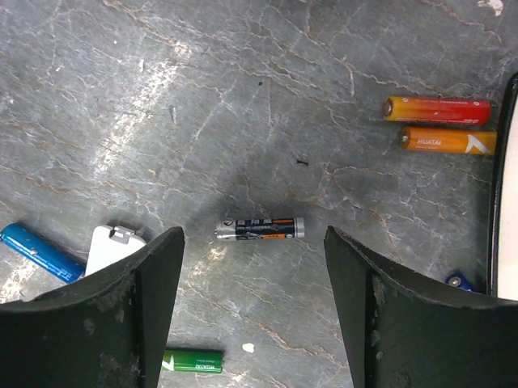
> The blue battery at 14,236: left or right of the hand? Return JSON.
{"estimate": "left"}
